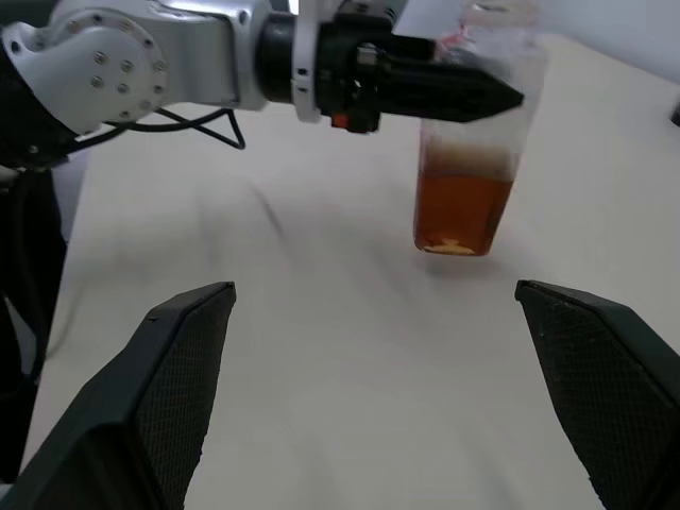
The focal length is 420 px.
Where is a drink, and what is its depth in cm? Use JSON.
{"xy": [465, 181], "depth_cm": 25.6}
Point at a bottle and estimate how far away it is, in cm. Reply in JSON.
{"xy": [469, 159], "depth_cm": 24.4}
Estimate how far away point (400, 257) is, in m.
0.322
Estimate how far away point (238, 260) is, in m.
0.321
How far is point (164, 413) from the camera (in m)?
0.064
